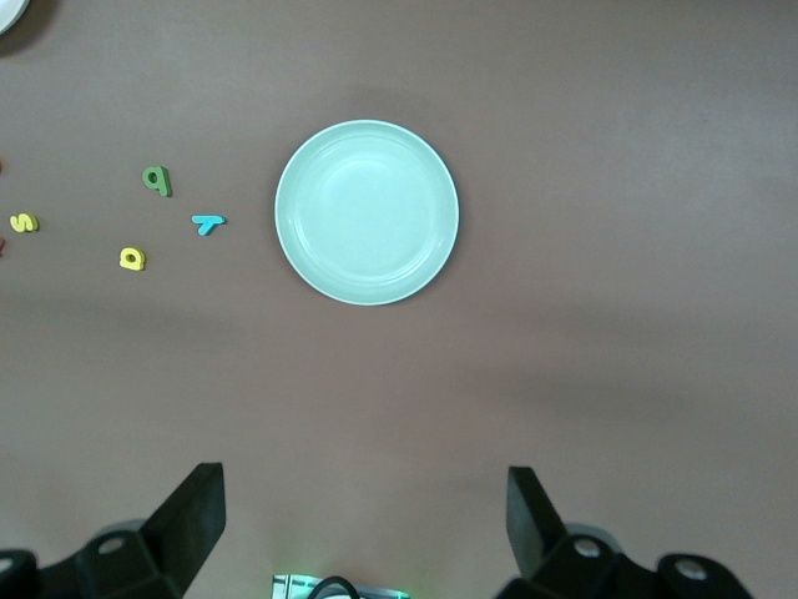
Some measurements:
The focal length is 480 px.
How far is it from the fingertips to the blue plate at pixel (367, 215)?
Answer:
That's about 41.0 cm.
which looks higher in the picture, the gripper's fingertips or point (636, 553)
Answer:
The gripper's fingertips are higher in the picture.
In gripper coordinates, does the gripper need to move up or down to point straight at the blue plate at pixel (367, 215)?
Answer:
It's up in the gripper's frame.
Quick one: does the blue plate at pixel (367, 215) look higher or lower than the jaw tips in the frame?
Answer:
The blue plate at pixel (367, 215) is higher in the frame.
